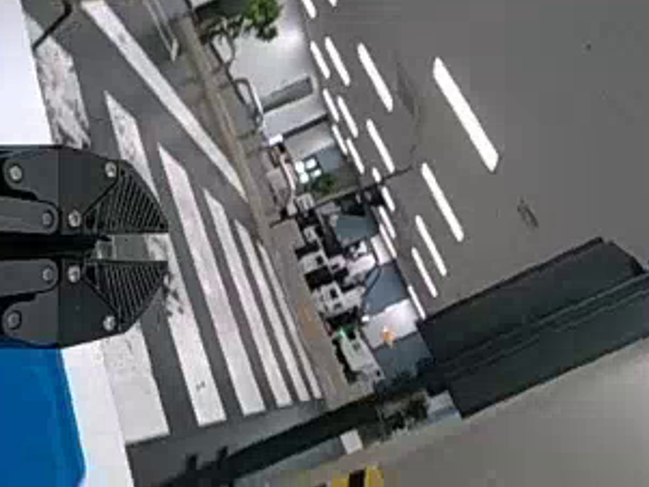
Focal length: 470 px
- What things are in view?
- Black gripper, striped floor, ceiling lights, desks, greenery, blue object
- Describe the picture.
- A tilted view of a large indoor space shows a black gripper at the left, white stripes on a grey floor, desks in the background and rows of bright ceiling lights.
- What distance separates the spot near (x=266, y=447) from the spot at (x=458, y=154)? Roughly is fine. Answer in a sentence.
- The 3D distance between the spot near (x=266, y=447) and the spot at (x=458, y=154) comes to 15 feet.
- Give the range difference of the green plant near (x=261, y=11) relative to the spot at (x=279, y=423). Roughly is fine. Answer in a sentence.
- Along the viewing axis, the green plant near (x=261, y=11) lies beyond the spot at (x=279, y=423) by 12 feet.
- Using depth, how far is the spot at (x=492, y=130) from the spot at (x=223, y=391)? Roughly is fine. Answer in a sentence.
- The estimated distance from the spot at (x=223, y=391) to the spot at (x=492, y=130) is 10 feet.
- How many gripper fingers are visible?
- Two gripper fingers are visible.
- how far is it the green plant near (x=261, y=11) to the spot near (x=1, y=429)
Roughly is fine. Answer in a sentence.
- The direct distance between the green plant near (x=261, y=11) and the spot near (x=1, y=429) works out to 27 feet.
